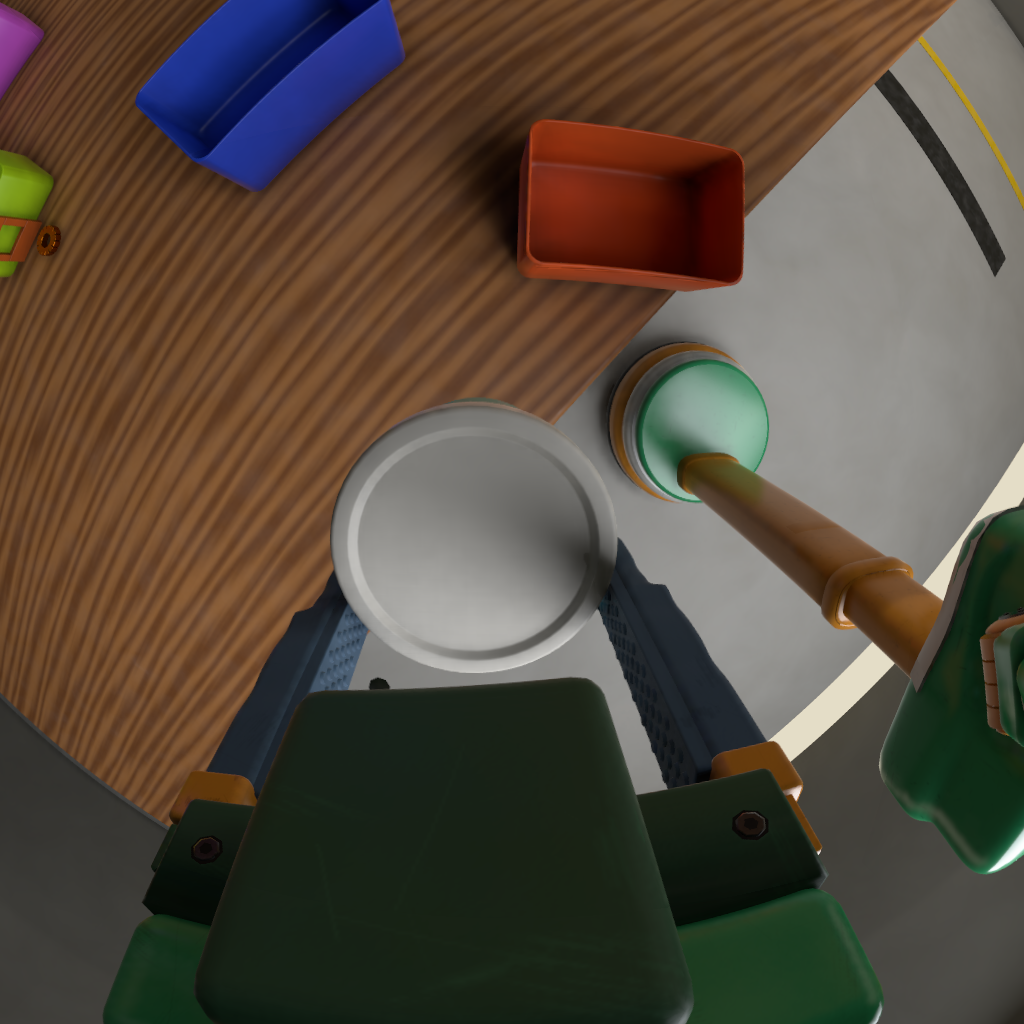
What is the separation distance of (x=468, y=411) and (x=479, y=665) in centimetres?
6.8

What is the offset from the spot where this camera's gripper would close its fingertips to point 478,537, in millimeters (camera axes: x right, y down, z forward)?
(2, -12, -41)

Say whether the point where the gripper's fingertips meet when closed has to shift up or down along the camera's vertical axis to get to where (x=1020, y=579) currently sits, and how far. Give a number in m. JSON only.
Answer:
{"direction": "down", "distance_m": 0.033}

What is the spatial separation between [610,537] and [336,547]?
68mm

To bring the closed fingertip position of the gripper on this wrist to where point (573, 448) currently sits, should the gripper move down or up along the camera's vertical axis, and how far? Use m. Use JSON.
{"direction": "up", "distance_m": 0.033}

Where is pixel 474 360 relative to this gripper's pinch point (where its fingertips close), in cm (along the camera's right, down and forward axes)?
(-2.8, -17.1, 33.9)

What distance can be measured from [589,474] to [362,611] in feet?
0.221

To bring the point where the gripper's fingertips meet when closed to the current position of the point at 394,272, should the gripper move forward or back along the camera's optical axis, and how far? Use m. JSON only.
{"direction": "forward", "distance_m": 0.303}

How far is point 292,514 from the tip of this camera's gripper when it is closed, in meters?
0.451

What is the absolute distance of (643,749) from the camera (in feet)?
5.760

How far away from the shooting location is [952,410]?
1.366 meters

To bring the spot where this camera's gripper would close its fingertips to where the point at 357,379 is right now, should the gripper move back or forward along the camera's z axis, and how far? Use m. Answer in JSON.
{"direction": "forward", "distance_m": 0.338}

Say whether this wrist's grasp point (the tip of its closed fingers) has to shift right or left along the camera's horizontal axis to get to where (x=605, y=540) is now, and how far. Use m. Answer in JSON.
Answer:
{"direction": "right", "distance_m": 0.033}

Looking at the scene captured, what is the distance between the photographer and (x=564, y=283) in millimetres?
484

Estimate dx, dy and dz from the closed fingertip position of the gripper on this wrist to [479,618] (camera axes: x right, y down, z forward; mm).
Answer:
(2, 10, -34)

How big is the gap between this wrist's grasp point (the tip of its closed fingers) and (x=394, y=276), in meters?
0.410

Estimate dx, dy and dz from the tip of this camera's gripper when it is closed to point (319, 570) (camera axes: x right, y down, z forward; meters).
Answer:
(-0.215, 0.051, 0.408)

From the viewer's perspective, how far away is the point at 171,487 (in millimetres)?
529

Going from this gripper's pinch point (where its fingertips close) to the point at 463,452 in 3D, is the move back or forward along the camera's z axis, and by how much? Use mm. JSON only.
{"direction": "back", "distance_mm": 48}

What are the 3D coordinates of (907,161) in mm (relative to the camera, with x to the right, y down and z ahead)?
(1301, -1153, 1065)
